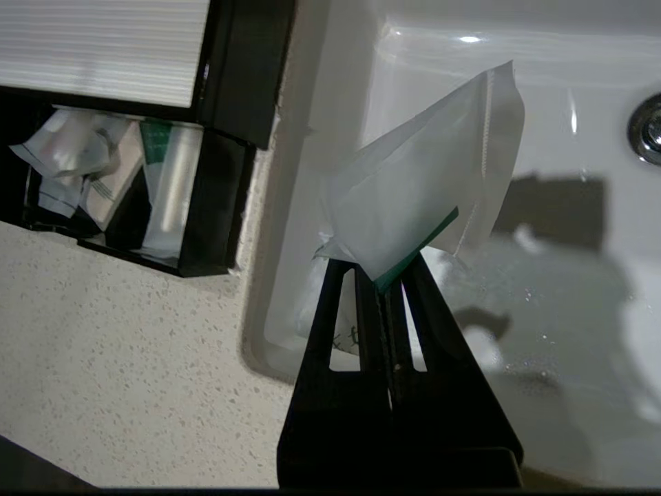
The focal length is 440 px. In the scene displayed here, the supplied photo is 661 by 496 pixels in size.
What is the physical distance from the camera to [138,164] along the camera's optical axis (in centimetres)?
30.7

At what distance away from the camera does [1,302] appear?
1.288 ft

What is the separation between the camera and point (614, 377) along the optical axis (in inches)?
10.15

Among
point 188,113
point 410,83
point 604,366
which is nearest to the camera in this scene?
point 188,113

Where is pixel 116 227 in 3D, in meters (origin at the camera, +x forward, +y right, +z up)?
(0.318, -0.154, 0.015)

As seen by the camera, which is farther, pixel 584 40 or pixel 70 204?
pixel 70 204

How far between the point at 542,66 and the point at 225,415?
1.014ft

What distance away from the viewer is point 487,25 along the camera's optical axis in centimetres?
28.1

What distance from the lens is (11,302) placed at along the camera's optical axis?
0.39 metres

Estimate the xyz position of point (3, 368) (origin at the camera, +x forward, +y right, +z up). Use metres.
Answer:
(0.392, -0.289, -0.107)

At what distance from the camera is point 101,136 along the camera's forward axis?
0.995ft

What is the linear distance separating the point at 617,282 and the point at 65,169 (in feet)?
1.17

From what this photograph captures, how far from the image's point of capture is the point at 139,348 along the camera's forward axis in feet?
1.08

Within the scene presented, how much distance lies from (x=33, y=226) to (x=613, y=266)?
14.91 inches

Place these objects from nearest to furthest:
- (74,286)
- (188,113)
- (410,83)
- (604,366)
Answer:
(188,113) → (604,366) → (410,83) → (74,286)

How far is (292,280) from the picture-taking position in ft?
1.01

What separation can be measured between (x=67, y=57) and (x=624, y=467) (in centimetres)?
39.6

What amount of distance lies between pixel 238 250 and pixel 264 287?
0.03 meters

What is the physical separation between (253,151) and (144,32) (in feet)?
0.29

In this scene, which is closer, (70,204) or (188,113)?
(188,113)

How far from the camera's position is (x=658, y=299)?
0.25m

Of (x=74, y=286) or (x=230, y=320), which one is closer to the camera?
(x=230, y=320)

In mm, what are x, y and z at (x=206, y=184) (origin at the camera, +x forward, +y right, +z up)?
(260, -72, 37)
